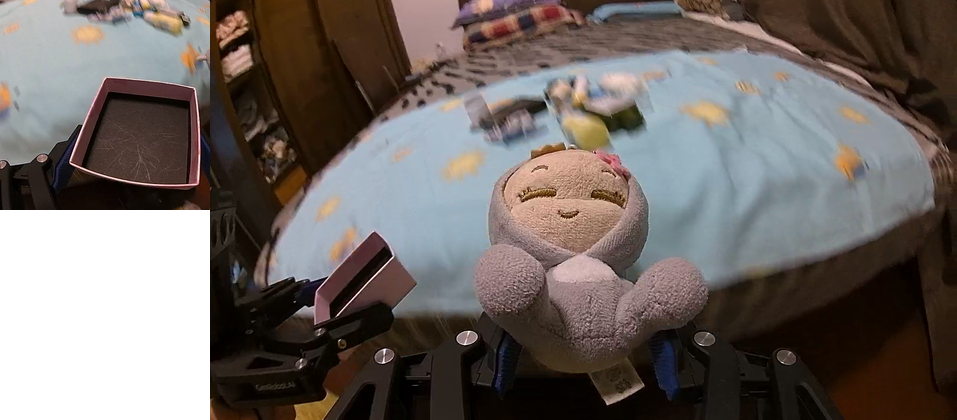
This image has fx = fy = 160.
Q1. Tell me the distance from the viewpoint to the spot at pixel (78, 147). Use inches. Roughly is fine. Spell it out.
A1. Four inches

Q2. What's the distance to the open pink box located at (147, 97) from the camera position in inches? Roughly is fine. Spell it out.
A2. Five inches

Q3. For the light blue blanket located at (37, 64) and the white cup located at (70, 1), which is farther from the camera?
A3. The white cup

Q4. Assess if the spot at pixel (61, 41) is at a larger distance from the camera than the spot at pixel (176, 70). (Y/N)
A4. Y

